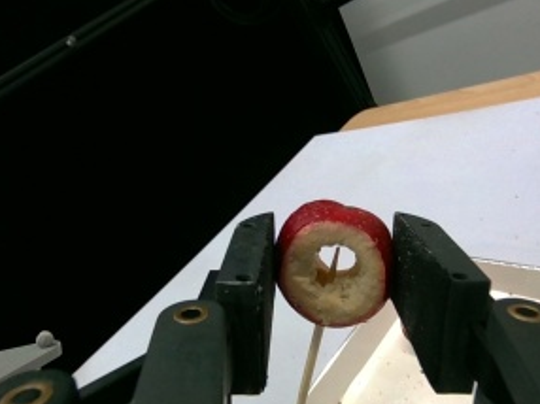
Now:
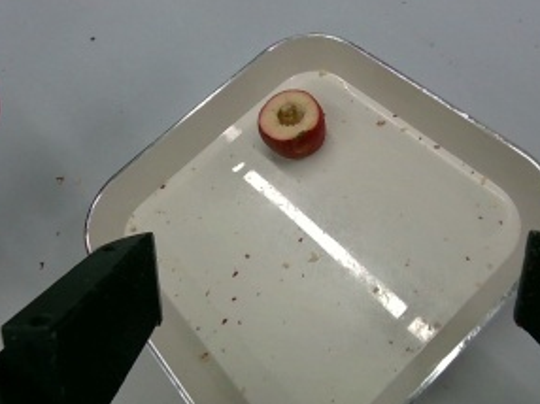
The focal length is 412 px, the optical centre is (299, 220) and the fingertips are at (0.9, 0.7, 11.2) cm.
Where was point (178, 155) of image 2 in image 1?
[345, 374]
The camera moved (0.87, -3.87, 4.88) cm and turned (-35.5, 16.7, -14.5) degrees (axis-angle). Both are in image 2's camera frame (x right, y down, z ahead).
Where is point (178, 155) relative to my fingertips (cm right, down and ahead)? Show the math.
Same point in image 1: (345, 374)
Lens distortion: small
Corrected for the turn = (345, 374) rotated by (35.5, -16.7, 14.5) degrees = (215, 101)
Shift in y = 101 − 155 = -54 px
Pixels from centre = 101 − 220 = -119 px
Depth = (focal length × move down − pixels from centre × move ahead) ÷ shift = (412 × (-3.87) − (-119) × 4.88) ÷ (-54) = (-1594.44 − (-580.72)) ÷ (-54) = -1013.72 ÷ (-54) = 18.8 cm
Right of the camera = (x − centre x) × depth ÷ focal length = (178 − 299) × 18.8 ÷ 412 = -5.5 cm
Down from the camera = (y − centre y) × depth ÷ focal length = (155 − 220) × 18.8 ÷ 412 = -3.0 cm
Offset = (right, down, depth) − fingertips = (-5.5, -3.0, 18.8) − (0.9, 0.7, 11.2) = (-6.4, -3.7, 7.6) cm
Between the fingers? no
